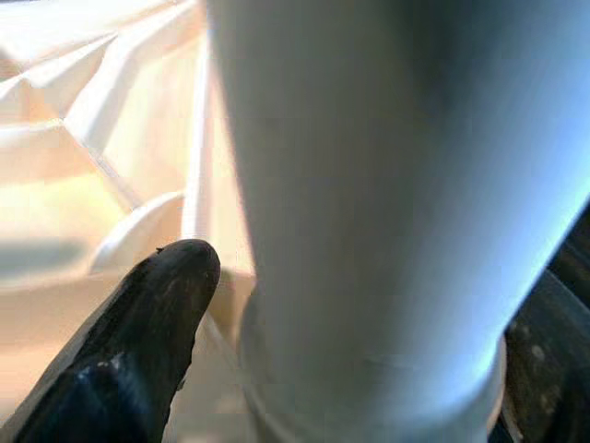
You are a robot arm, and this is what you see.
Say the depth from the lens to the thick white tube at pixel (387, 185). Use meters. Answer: 0.052 meters
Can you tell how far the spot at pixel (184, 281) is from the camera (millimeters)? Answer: 78 millimeters
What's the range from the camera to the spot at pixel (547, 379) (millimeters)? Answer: 62 millimeters
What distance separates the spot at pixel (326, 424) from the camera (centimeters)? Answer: 6.4 centimeters
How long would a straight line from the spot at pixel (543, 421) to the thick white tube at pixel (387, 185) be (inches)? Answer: 2.0 inches
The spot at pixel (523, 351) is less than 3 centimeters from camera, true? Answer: no
